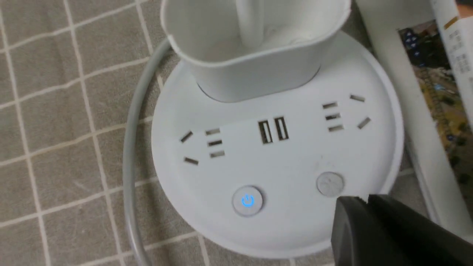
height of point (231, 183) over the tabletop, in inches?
1.1 inches
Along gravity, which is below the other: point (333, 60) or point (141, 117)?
point (141, 117)
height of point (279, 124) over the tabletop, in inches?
1.0 inches
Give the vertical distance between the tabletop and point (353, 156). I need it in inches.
1.0 inches
